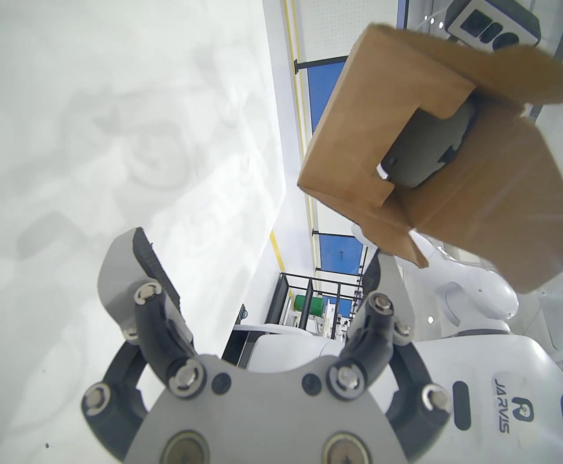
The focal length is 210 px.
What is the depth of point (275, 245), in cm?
237.8
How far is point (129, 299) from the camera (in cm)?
7.7
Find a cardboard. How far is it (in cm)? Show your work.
Location: (495, 203)
Edge pixels: (420, 266), (475, 50)
Size in pixels = √((475 − 420)² + (266 − 50)²) = 223 px
Real size ≈ 9.7 cm
Depth = focal length × real size ÷ size in pixels = 210 × 9.7 ÷ 223 = 9.1 cm
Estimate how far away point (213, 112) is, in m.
0.285
